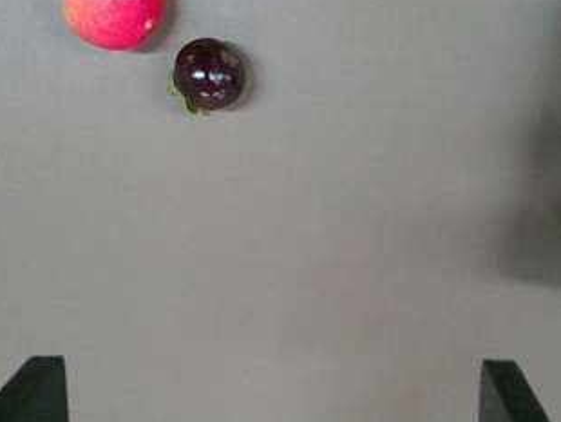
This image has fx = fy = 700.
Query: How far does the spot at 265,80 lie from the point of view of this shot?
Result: 612 mm
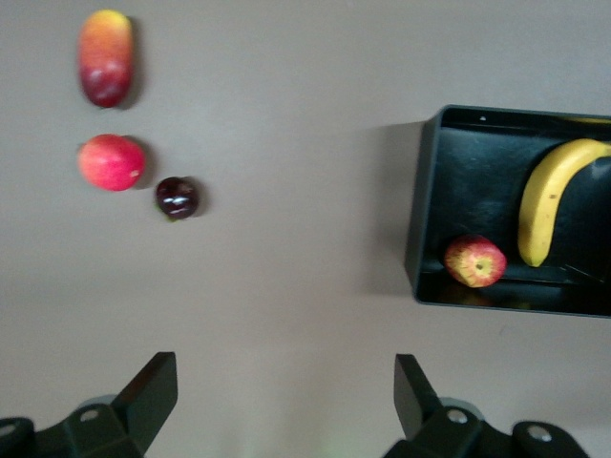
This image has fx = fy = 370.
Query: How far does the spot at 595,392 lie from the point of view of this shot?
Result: 601 mm
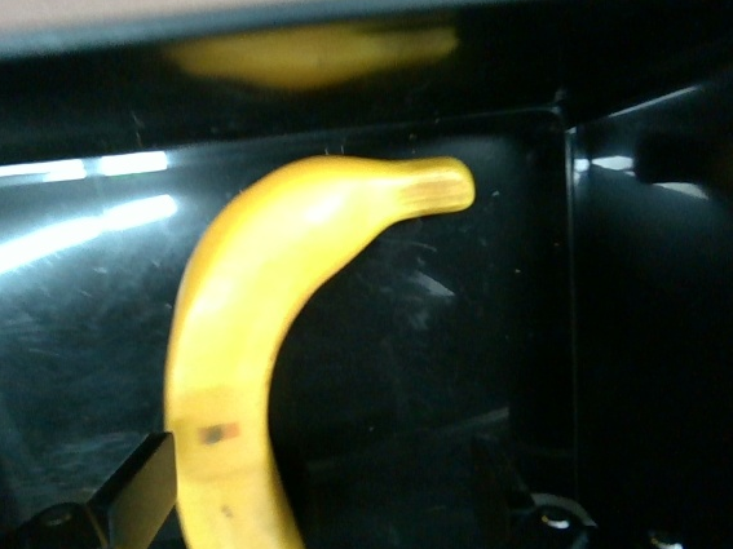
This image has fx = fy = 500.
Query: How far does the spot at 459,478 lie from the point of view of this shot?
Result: 199 mm
